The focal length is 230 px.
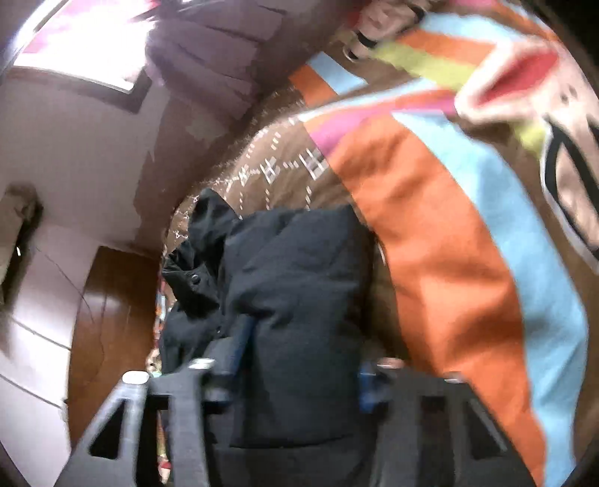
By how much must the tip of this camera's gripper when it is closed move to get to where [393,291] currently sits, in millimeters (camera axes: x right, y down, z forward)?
(58, -18, 2)

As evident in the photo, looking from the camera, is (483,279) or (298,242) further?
(298,242)

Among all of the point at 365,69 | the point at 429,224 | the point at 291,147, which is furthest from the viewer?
the point at 365,69

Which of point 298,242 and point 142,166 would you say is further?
point 142,166

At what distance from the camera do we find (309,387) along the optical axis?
91 millimetres

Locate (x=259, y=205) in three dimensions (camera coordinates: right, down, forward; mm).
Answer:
(-47, -68, 278)

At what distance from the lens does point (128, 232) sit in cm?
110.5

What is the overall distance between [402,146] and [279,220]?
0.349ft

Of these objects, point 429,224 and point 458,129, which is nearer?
point 429,224

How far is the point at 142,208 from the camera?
1008 millimetres

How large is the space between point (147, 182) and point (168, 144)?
0.243 meters

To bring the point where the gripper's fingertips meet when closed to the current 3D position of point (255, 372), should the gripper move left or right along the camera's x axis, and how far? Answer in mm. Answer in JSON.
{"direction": "left", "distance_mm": 21}

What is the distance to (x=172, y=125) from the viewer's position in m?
0.716

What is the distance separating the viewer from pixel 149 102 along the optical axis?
1.977 feet

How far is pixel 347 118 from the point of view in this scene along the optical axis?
190 millimetres

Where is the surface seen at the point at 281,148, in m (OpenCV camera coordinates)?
(-0.018, -0.129, 0.242)

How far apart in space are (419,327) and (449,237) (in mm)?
52

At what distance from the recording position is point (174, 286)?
359 mm

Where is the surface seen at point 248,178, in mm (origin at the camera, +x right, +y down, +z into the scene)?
(-66, -111, 295)

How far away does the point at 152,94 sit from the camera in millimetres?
578

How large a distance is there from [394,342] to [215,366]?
98 mm

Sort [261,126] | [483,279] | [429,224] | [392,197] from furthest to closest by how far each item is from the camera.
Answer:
1. [261,126]
2. [392,197]
3. [429,224]
4. [483,279]

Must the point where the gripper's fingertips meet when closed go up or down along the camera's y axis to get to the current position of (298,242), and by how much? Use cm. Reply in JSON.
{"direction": "up", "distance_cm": 4.7}

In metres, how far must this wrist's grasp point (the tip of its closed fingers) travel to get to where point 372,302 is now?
0.050

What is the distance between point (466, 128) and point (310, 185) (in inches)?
6.80

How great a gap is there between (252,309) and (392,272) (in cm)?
8.7

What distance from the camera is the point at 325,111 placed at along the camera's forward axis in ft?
0.736
